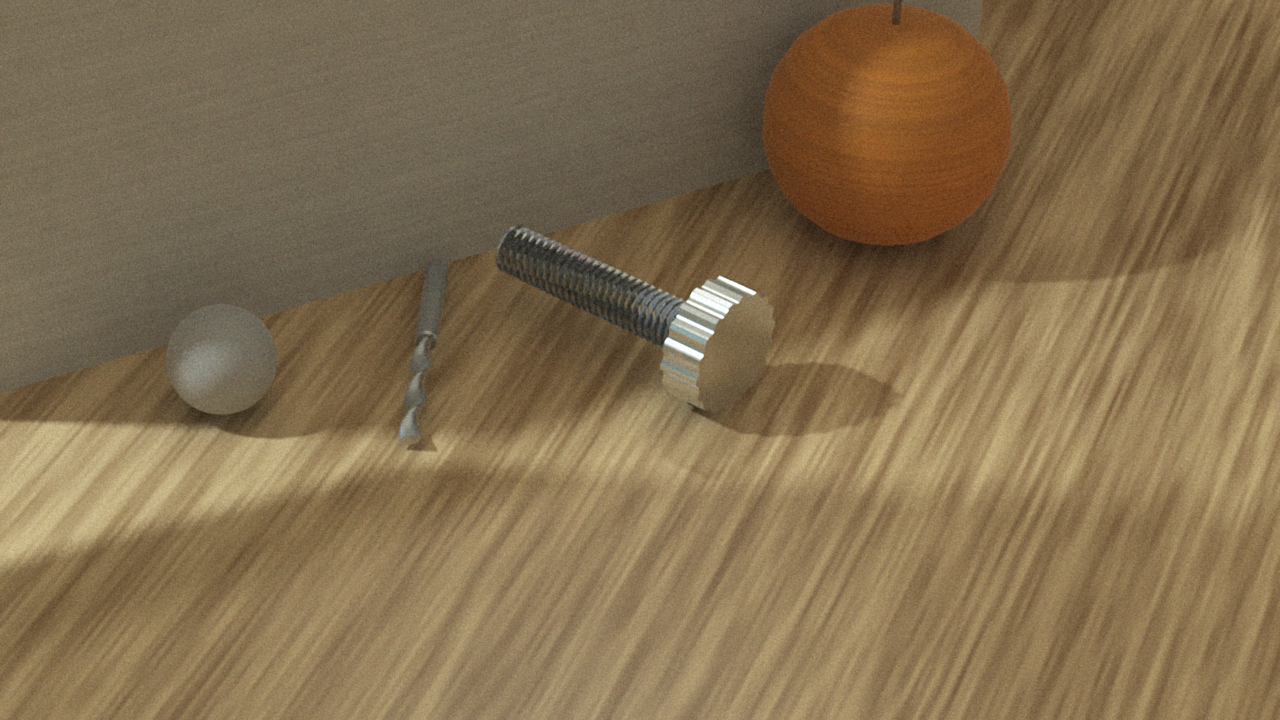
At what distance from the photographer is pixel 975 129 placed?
41.46 inches

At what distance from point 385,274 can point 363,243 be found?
0.016m

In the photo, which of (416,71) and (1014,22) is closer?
(416,71)

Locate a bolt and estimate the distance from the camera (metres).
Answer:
(689,334), 0.990 metres

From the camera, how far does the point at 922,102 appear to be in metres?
1.045

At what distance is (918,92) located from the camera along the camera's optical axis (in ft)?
3.431

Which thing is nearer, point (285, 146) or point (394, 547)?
point (394, 547)

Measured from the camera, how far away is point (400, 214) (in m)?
1.054

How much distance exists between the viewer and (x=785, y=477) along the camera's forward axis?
38.84 inches

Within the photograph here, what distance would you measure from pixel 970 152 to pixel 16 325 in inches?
11.59

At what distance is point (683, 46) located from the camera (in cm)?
108.0

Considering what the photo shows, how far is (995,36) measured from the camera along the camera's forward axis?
120.8 cm

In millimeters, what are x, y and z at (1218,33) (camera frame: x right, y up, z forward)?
(206, 116, 1216)

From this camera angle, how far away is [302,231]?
1036 mm

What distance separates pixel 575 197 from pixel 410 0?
10.4 cm

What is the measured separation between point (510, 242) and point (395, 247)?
0.041 m

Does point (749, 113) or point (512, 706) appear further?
point (749, 113)

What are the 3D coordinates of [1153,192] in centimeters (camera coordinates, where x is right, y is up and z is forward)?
(16.9, 5.5, 112.5)
